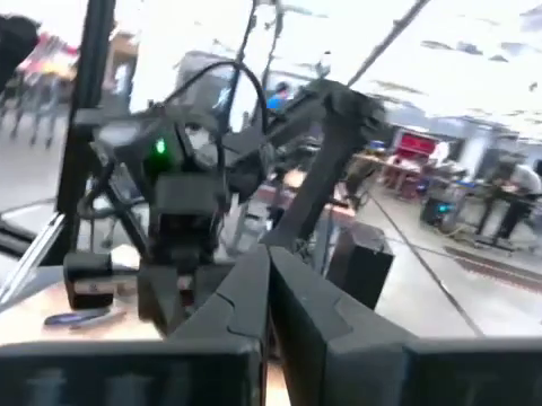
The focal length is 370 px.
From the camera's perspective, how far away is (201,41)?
3889 millimetres

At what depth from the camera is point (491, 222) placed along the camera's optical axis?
17.168 feet

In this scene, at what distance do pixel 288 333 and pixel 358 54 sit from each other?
15.070 ft

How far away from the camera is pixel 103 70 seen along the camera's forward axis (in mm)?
518

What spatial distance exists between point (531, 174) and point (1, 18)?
5904mm

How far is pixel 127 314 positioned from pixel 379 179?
4955mm

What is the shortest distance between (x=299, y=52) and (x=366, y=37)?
74.9cm

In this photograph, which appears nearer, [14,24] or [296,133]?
[296,133]

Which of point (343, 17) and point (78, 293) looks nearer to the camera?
point (78, 293)

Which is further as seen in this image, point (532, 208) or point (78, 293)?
point (532, 208)

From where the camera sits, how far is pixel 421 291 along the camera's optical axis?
11.404 feet

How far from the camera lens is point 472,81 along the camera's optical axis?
15.825 feet

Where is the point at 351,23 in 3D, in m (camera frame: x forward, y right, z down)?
(4.113, 0.884, -1.999)

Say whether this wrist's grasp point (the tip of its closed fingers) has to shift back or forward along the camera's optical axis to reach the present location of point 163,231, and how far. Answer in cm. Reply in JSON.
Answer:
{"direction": "forward", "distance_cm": 18.7}

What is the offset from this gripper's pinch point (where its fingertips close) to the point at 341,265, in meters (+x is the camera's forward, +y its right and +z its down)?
(2.264, 0.442, 0.382)

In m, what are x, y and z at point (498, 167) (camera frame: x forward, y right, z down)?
(5.054, 2.978, -0.468)

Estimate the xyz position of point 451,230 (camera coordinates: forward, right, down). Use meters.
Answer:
(5.276, 2.479, 0.384)

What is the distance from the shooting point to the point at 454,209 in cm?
521.6

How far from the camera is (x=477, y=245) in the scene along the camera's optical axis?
526.4 cm

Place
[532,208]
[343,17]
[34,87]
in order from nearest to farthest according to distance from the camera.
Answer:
1. [34,87]
2. [343,17]
3. [532,208]

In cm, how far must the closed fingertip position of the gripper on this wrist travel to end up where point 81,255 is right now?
22.2

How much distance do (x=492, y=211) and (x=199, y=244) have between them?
5.77m

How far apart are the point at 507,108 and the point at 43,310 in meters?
5.67

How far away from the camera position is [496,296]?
12.620ft

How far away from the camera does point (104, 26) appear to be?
0.50 meters

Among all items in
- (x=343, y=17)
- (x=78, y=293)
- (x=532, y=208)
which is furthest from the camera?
(x=532, y=208)

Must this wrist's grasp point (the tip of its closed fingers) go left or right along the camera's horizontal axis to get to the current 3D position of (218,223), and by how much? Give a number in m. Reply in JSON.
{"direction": "left", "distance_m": 0.046}
